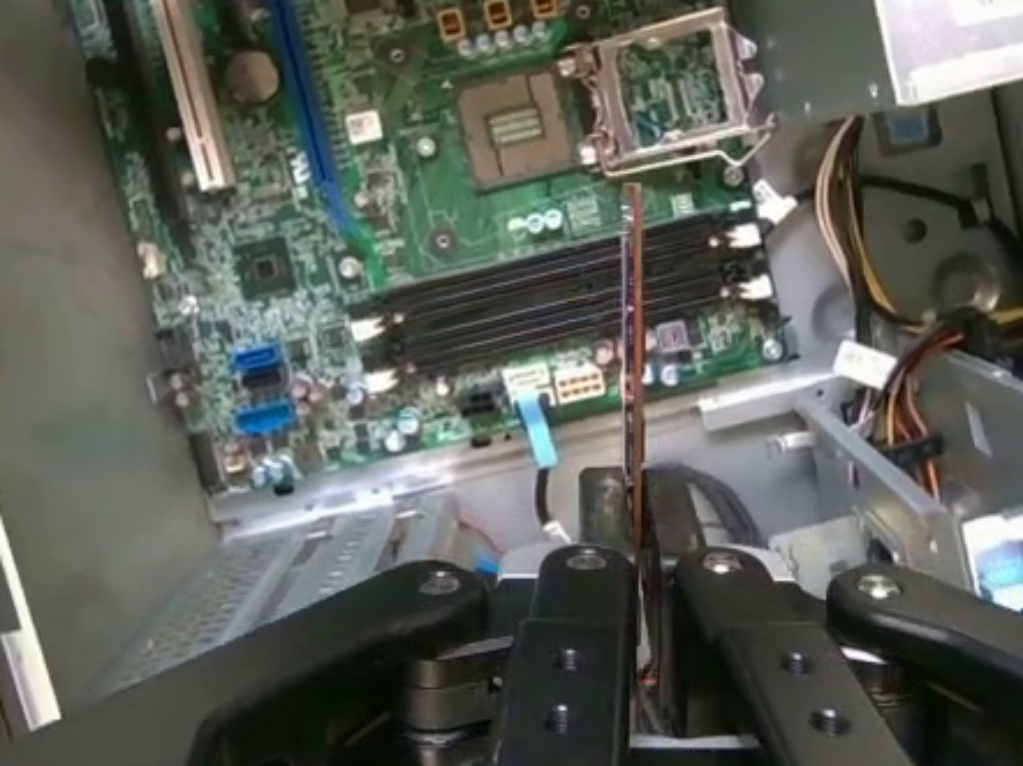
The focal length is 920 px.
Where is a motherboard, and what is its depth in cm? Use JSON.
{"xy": [385, 86], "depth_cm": 36.1}
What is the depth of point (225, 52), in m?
0.357
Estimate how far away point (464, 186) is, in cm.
36.5
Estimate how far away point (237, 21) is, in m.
0.355
